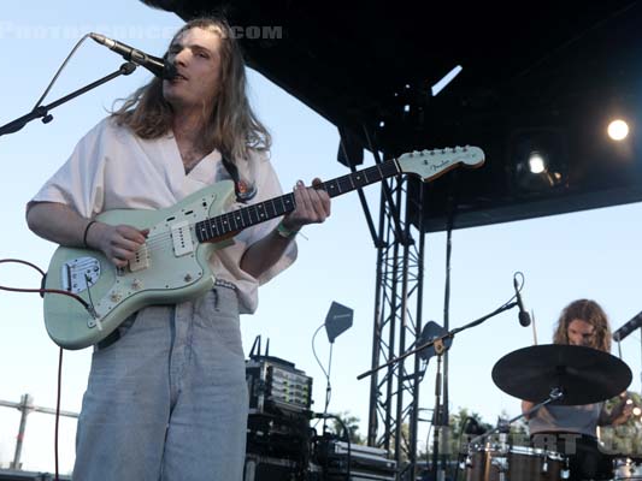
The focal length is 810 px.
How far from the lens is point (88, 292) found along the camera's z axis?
6.92 feet

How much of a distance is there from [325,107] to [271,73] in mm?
726

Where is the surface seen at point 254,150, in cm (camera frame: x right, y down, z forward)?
(-20, -28, 249)

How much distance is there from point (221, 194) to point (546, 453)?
349 cm

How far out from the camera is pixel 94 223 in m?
2.16

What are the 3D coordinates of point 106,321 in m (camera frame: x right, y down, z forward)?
(-0.53, 0.20, 2.02)

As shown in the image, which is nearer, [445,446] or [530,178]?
[445,446]

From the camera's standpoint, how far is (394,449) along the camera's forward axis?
7647 mm

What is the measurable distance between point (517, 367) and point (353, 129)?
354 centimetres

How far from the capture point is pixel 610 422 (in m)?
5.45

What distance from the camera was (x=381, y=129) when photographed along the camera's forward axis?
8.01m

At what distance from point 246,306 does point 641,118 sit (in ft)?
20.0

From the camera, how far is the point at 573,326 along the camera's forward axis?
5.79 meters

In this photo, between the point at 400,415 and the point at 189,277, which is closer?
the point at 189,277

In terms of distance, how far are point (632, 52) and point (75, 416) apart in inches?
230

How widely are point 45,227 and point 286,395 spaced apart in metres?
3.27

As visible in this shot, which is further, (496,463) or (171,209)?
(496,463)

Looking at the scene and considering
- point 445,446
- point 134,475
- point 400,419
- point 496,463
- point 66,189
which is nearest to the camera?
point 134,475

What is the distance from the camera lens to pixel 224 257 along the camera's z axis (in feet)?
7.41

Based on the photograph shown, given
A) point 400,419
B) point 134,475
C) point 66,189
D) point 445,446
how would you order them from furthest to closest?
point 400,419 → point 445,446 → point 66,189 → point 134,475

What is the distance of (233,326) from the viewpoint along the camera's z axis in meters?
2.07

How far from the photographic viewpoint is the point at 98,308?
2.05 meters

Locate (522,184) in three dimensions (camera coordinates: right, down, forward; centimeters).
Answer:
(189, -53, 757)
